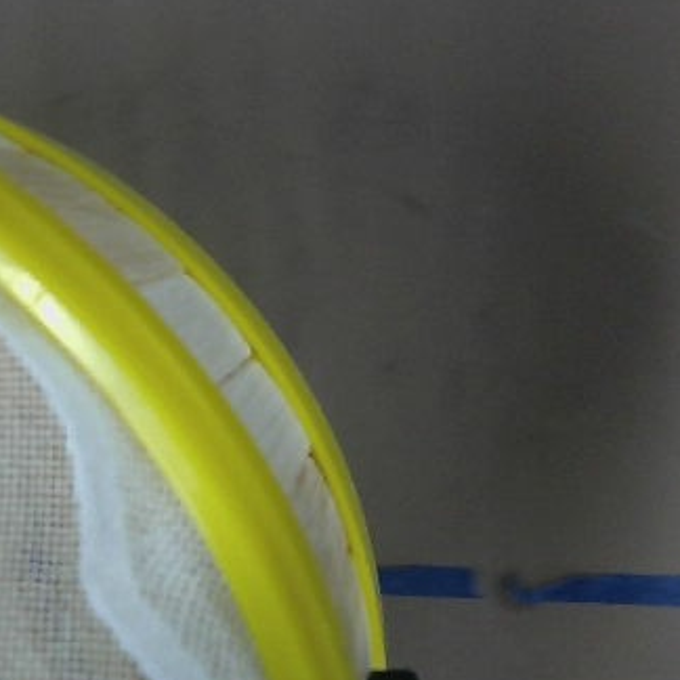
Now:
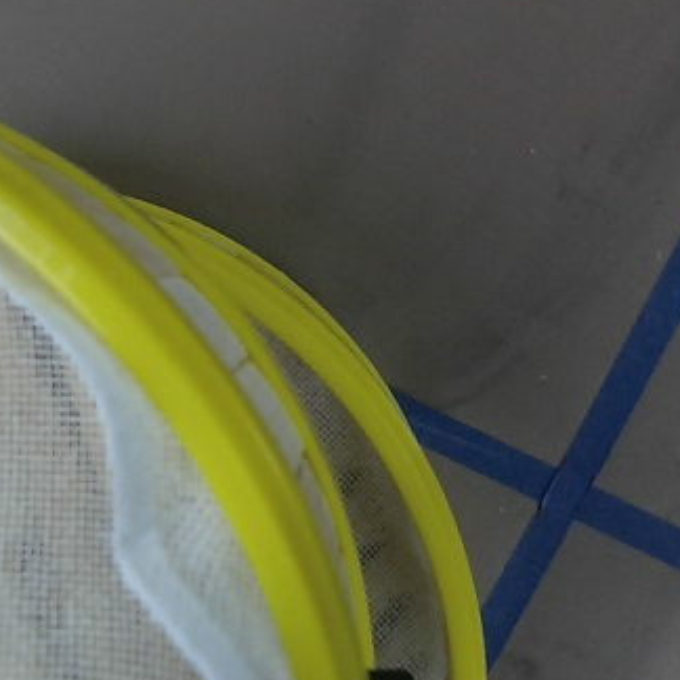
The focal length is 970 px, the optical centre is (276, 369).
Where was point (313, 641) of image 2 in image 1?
moved
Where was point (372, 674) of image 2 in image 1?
on the gripper
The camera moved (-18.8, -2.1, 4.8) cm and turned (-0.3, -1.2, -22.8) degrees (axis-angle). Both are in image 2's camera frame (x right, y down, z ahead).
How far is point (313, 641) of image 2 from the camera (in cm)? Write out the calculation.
In image 1: it moved, so can't triangulate
Estimated depth ≈ 12.7 cm
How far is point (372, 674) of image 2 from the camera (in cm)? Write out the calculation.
In image 1: it moves with the camera, so can't triangulate
Estimated depth ≈ 15.0 cm
